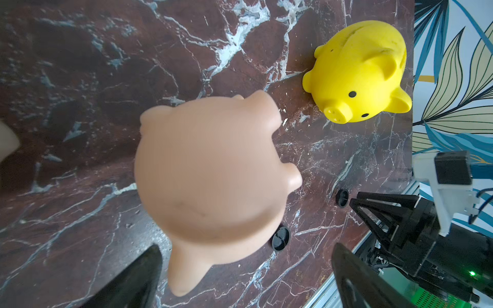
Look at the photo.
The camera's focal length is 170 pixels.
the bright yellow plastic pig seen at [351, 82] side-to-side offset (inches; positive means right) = 4.6
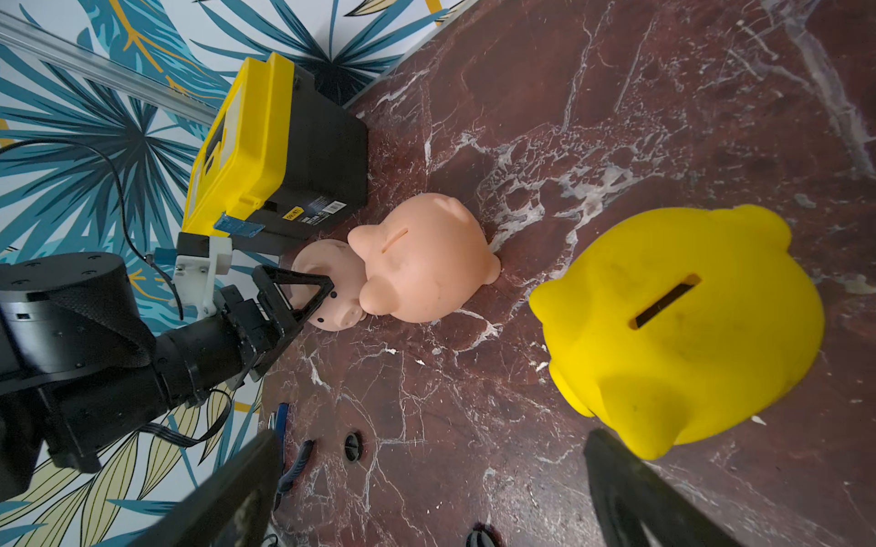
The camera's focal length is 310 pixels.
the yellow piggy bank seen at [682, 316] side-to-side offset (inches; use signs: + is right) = 3.9
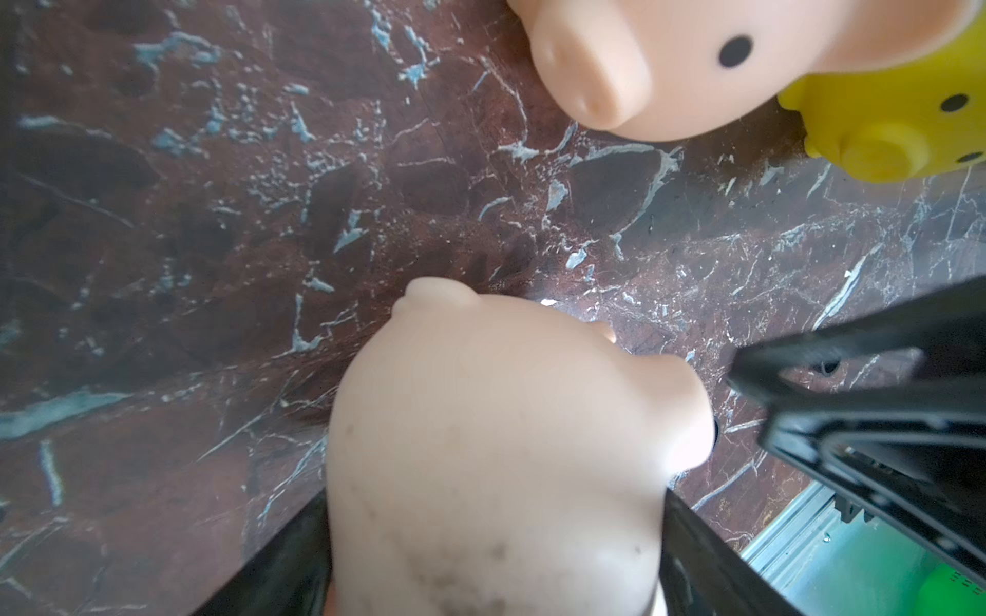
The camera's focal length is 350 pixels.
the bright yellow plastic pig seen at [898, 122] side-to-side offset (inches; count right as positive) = 7.7
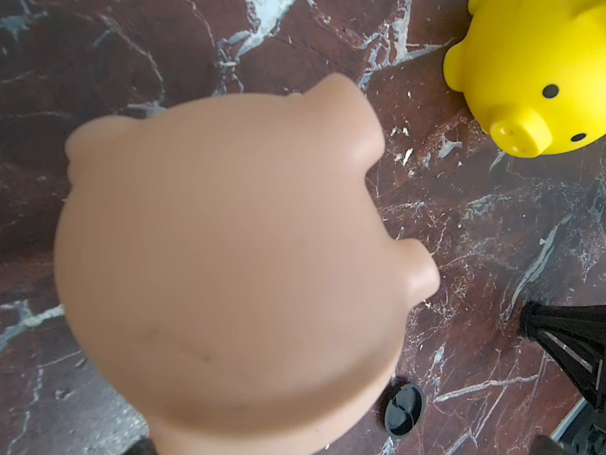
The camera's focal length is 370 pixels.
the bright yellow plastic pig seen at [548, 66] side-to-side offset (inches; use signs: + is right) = 4.1
